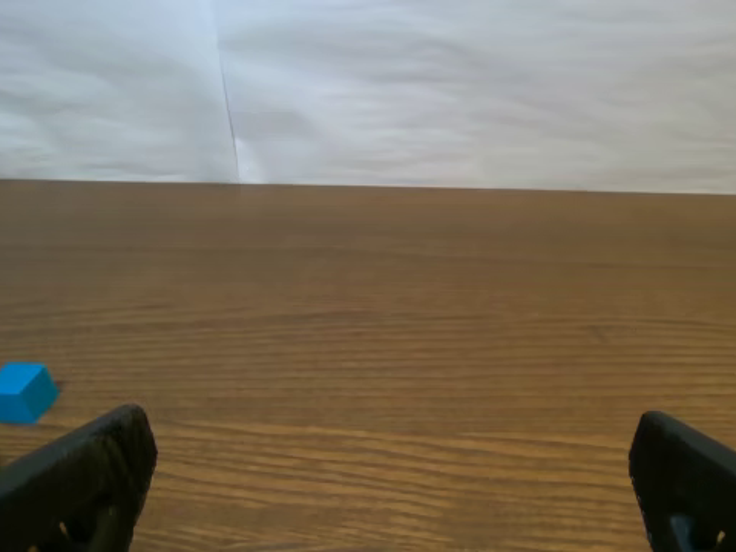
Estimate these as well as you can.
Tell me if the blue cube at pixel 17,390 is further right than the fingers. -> no
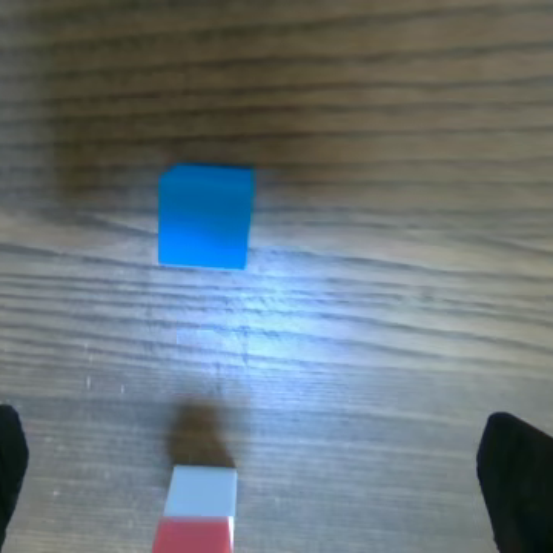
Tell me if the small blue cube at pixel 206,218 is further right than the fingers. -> no
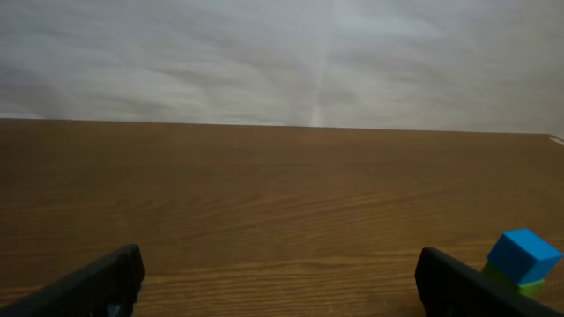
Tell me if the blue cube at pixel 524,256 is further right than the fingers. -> yes
